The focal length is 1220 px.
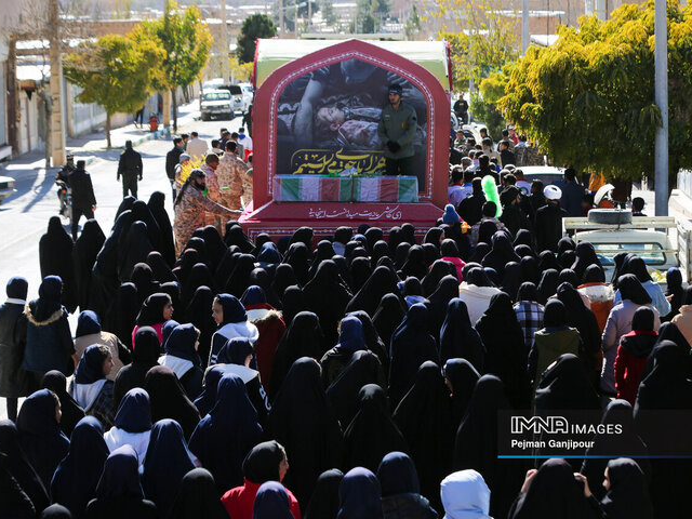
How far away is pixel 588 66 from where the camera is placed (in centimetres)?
1712

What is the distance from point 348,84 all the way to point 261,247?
199 inches

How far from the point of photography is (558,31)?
18.6 metres

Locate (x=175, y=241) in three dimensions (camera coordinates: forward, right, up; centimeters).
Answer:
(1625, -227, 24)

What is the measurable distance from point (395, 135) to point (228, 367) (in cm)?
980

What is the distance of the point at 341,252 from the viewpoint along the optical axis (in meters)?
12.7

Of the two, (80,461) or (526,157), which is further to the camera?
(526,157)

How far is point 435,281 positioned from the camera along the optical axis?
34.8ft

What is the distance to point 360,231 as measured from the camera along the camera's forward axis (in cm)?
1386

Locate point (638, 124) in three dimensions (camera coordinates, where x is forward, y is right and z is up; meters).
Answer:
(16.60, 3.97, 1.83)

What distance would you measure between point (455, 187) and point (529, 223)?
6.97 feet

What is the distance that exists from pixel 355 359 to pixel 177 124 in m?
49.6

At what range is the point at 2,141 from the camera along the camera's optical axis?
39.1 meters

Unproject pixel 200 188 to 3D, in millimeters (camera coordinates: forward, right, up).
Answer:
(15262, -1821, 887)

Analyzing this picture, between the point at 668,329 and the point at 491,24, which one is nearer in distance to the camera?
the point at 668,329

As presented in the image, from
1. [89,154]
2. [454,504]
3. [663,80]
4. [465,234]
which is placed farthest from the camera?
[89,154]

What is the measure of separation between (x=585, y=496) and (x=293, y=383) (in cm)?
196

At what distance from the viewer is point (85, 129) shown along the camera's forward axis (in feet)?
169

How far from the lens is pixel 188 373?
8009 millimetres

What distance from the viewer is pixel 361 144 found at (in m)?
17.3

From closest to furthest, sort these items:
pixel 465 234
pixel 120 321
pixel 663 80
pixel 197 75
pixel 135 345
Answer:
1. pixel 135 345
2. pixel 120 321
3. pixel 465 234
4. pixel 663 80
5. pixel 197 75

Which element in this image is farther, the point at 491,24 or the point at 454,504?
the point at 491,24

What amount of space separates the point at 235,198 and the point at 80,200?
3244 millimetres
